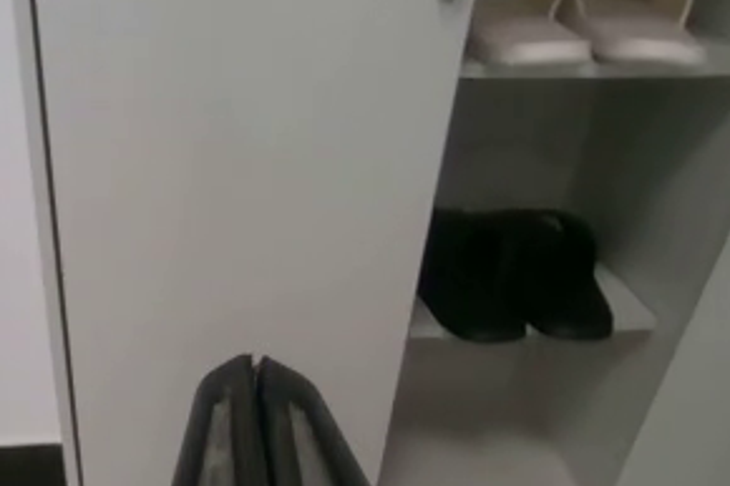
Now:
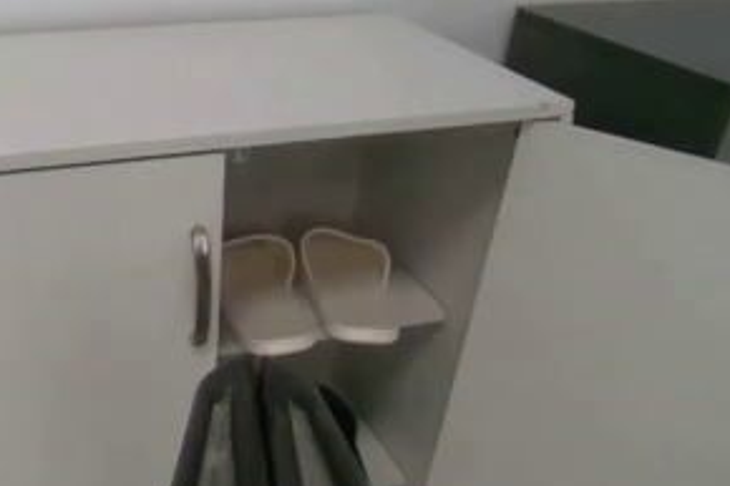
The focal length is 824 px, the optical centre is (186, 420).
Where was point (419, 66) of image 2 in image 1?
out of view
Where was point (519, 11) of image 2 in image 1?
out of view
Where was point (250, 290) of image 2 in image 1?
[498, 17]
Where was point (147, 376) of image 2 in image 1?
[380, 23]
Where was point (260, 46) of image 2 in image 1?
out of view
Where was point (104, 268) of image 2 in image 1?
out of view
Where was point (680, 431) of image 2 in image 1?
out of view
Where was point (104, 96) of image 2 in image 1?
out of view
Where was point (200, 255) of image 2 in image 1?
out of view
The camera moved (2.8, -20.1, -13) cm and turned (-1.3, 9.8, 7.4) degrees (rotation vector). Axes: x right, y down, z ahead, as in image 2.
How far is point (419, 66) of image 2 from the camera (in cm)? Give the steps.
Same point in image 1: out of view, so can't triangulate
Depth ≈ 60.2 cm
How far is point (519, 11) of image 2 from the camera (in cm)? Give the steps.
Same point in image 1: out of view, so can't triangulate
Depth ≈ 78.0 cm
